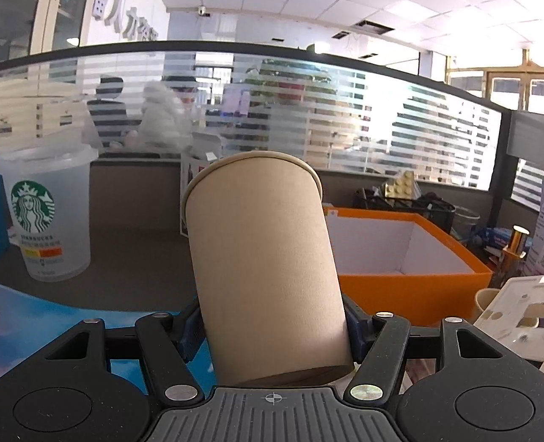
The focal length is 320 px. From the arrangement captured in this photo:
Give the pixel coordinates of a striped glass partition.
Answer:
[359,122]

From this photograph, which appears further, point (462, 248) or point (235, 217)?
point (462, 248)

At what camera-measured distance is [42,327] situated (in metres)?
0.267

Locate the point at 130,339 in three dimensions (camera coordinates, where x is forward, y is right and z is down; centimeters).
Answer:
(8.7, -4.5, 3.7)

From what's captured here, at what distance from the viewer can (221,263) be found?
4.23 inches

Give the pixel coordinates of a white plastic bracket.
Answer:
(541,321)

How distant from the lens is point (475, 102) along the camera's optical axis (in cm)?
56.5

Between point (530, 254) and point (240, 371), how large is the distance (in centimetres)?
46.0

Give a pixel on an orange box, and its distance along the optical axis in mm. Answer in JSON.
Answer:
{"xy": [410, 292], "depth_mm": 269}

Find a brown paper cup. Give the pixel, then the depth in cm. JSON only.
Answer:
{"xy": [262, 262], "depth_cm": 10.4}

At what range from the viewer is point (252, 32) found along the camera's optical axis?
14.317ft

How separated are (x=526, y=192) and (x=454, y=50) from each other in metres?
5.210

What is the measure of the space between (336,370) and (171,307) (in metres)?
0.301

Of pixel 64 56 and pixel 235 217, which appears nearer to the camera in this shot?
pixel 235 217

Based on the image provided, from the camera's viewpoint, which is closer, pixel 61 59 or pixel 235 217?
pixel 235 217

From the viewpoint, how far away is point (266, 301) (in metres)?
0.098

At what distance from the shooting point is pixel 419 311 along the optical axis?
0.277 m

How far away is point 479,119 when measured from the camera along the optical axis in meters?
0.579

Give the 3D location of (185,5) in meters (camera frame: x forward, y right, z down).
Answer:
(3.740, -1.283, -3.184)

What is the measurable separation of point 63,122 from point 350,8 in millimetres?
4356

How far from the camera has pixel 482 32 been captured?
3.013 meters
